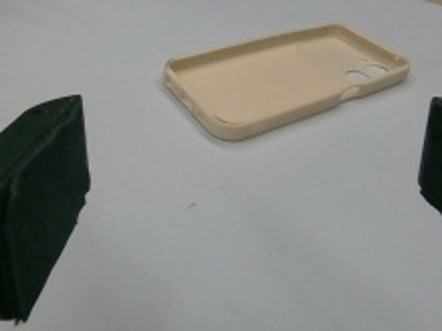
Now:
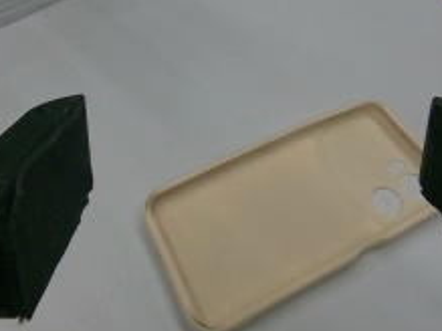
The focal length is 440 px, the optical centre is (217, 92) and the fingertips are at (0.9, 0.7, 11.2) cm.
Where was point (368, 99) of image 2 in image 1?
[333, 22]
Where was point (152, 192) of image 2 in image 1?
[169, 59]
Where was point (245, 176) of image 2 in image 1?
[243, 60]
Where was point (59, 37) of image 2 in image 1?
out of view
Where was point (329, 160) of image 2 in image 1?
[309, 56]
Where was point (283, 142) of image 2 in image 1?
[270, 44]
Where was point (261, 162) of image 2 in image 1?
[255, 54]
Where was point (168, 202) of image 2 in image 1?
[184, 71]
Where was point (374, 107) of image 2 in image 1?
[339, 29]
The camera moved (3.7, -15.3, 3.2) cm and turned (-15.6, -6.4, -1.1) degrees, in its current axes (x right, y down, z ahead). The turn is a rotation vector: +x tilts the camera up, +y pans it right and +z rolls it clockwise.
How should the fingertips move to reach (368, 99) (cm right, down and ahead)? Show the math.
Same point in image 1: (333, 22)
Lens distortion: small
Corrected for the turn = (333, 22) rotated by (15.6, 6.4, 1.1) degrees = (403, -112)
Parallax in y = -112 − 99 = -211 px
Pixels from centre = -112 − 92 = -204 px
Depth = (focal length × move down − pixels from centre × move ahead) ÷ parallax = (440 × (-15.3) − (-204) × 3.2) ÷ (-211) = (-6732 − (-652.8)) ÷ (-211) = -6079.2 ÷ (-211) = 28.8 cm
Right of the camera = (x − centre x) × depth ÷ focal length = (368 − 217) × 28.8 ÷ 440 = 9.9 cm
Down from the camera = (y − centre y) × depth ÷ focal length = (99 − 92) × 28.8 ÷ 440 = 0.5 cm
Offset = (right, down, depth) − fingertips = (9.9, 0.5, 28.8) − (0.9, 0.7, 11.2) = (9.0, -0.2, 17.6) cm
Between the fingers? no
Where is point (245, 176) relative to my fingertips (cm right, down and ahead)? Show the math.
Same point in image 1: (243, 60)
Lens distortion: small
Corrected for the turn = (243, 60) rotated by (15.6, 6.4, 1.1) degrees = (298, -66)
Parallax in y = -66 − 176 = -242 px
Pixels from centre = -66 − 92 = -158 px
Depth = (focal length × move down − pixels from centre × move ahead) ÷ parallax = (440 × (-15.3) − (-158) × 3.2) ÷ (-242) = (-6732 − (-505.6)) ÷ (-242) = -6226.4 ÷ (-242) = 25.7 cm
Right of the camera = (x − centre x) × depth ÷ focal length = (245 − 217) × 25.7 ÷ 440 = 1.6 cm
Down from the camera = (y − centre y) × depth ÷ focal length = (176 − 92) × 25.7 ÷ 440 = 4.9 cm
Offset = (right, down, depth) − fingertips = (1.6, 4.9, 25.7) − (0.9, 0.7, 11.2) = (0.7, 4.2, 14.5) cm
Between the fingers? no
